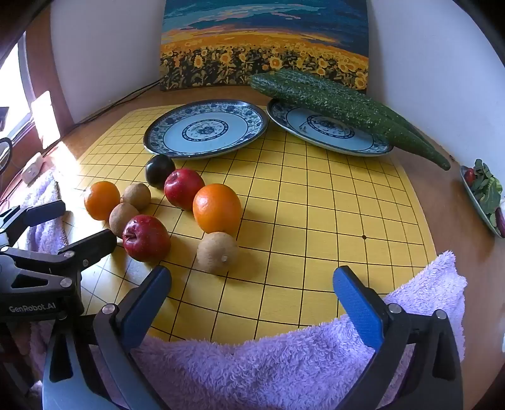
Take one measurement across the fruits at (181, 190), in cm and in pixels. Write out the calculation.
True span: about 2.9 cm
Edges: (174, 206), (191, 169)
Span in the image = sqrt((191 - 174)^2 + (206 - 169)^2) = 41 px
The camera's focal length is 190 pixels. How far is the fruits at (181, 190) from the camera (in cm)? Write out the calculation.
Depth = focal length * true span / span in the image = 190 * 2.9 / 41 = 13.4 cm
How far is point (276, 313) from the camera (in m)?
0.100
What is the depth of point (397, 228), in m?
0.135
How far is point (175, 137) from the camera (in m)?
0.204
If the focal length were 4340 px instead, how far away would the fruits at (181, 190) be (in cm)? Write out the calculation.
Depth = focal length * true span / span in the image = 4340 * 2.9 / 41 = 307.0 cm
